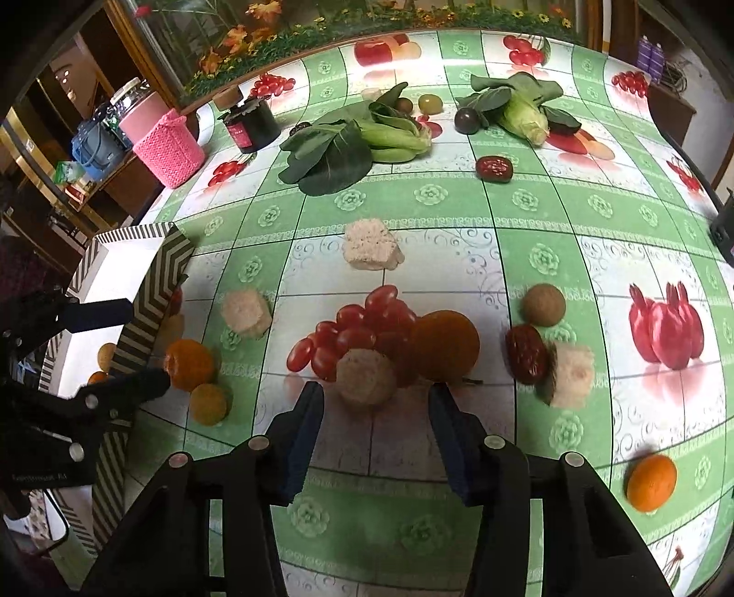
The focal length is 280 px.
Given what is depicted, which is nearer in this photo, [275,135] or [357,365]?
[357,365]

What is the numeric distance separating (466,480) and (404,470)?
0.062m

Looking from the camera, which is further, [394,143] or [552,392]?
[394,143]

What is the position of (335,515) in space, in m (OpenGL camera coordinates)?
(-0.019, -0.096, -0.110)

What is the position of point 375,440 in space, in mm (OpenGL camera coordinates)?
(1, -58, -123)

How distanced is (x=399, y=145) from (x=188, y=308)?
20.4cm

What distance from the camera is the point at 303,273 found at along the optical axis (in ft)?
0.565

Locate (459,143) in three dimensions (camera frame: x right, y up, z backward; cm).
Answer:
(7.4, 14.8, -20.3)

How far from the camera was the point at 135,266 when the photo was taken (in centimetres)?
22.7

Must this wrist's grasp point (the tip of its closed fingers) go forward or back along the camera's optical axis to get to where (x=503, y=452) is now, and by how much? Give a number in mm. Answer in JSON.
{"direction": "back", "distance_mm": 63}

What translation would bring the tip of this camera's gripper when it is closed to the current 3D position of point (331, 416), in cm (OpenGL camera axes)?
(-2.2, -1.3, -0.3)

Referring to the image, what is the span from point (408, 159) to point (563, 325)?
0.164 m

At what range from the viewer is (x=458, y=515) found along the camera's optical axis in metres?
0.100

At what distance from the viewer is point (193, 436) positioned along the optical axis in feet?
0.465

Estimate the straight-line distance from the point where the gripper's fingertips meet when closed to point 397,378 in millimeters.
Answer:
13

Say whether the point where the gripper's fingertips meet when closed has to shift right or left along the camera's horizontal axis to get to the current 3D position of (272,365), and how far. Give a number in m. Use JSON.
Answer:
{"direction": "left", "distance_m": 0.058}

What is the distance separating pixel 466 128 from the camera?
0.661 feet

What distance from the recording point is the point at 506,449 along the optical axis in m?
0.067

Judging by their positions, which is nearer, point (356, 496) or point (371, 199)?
point (356, 496)

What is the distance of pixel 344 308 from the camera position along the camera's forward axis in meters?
0.155

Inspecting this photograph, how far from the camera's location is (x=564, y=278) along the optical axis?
0.135 metres

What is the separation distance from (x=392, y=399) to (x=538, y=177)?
192mm

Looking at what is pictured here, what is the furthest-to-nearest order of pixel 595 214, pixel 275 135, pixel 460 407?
pixel 275 135 → pixel 595 214 → pixel 460 407

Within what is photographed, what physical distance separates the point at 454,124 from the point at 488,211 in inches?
4.57

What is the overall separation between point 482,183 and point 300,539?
0.814ft

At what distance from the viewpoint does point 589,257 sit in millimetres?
137

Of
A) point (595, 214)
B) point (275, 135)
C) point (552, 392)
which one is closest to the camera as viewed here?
point (552, 392)
